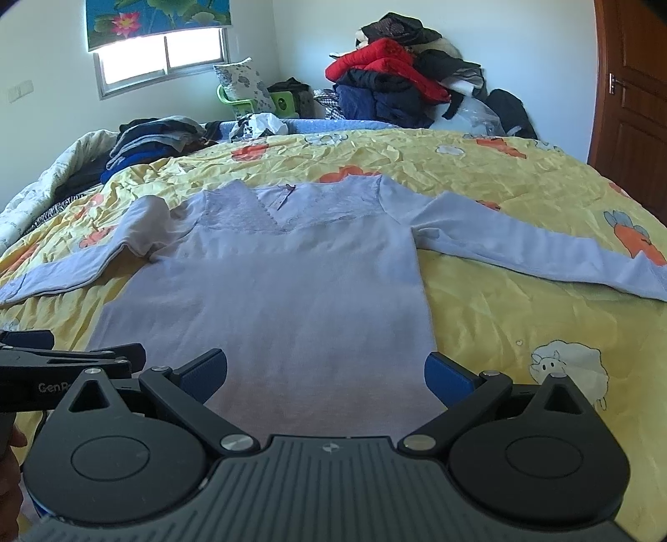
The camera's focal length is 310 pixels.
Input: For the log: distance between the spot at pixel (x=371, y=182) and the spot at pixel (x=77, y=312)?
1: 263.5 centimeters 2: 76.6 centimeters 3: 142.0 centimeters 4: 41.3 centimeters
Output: 4
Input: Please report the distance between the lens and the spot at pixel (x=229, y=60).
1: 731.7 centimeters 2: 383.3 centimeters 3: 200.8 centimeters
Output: 3
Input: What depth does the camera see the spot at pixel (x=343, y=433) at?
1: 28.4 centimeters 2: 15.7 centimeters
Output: 2
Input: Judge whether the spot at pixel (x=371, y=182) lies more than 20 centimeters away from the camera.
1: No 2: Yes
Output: 2
